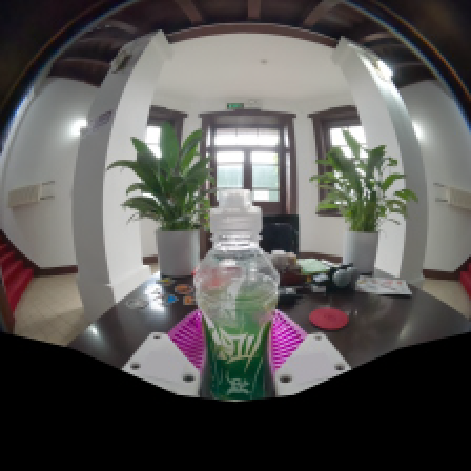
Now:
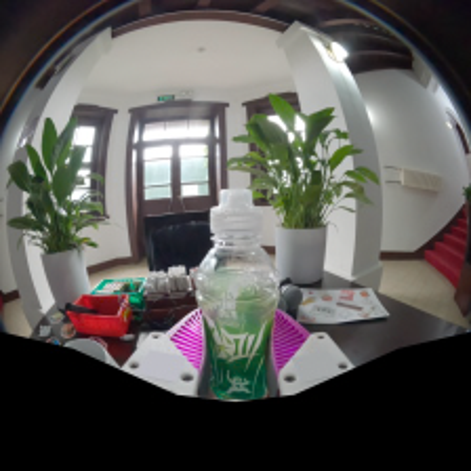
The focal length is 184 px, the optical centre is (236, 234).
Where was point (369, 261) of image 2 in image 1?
[413, 272]
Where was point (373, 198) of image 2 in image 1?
[419, 215]
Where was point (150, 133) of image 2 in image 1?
[222, 138]
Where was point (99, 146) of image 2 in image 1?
[171, 146]
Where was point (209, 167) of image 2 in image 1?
[279, 174]
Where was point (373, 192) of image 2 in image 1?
[420, 209]
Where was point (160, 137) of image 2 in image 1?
[232, 143]
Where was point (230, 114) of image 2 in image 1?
[297, 125]
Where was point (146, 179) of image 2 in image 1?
[218, 182]
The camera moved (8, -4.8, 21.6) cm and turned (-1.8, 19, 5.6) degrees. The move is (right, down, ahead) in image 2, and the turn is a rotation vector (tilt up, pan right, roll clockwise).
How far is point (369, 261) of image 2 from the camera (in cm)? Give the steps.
Match in image 1: (413, 272)
Lens distortion: too large to triangulate
Estimated depth ~ 110.1 cm
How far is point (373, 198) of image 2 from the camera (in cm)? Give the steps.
Match in image 1: (419, 215)
Lens distortion: too large to triangulate
Estimated depth ~ 101.8 cm
